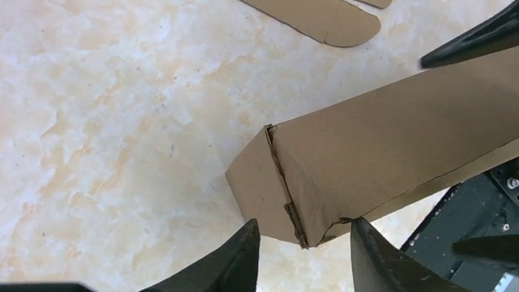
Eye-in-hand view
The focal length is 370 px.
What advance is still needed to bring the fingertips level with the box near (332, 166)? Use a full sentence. Along where the gripper points, the separation between its tips and the box near (332, 166) is 2.1 cm.
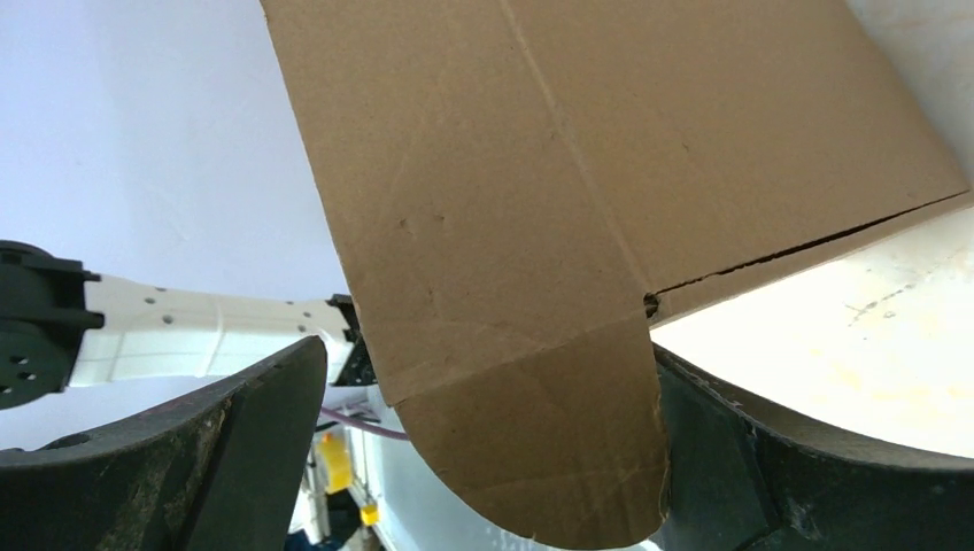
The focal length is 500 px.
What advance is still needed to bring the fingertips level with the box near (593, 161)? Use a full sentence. Along where the gripper points, the separation between its tips and the box near (593, 161) is 1.7 cm.
